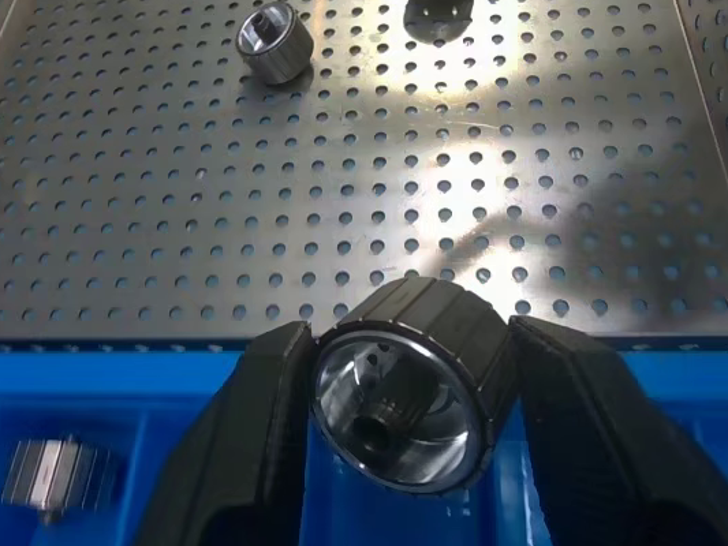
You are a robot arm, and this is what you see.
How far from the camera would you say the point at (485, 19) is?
28.2 centimeters.
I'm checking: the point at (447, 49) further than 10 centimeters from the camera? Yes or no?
Yes.
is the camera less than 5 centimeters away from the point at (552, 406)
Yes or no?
No.
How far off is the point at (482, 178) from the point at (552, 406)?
17.3 centimeters.
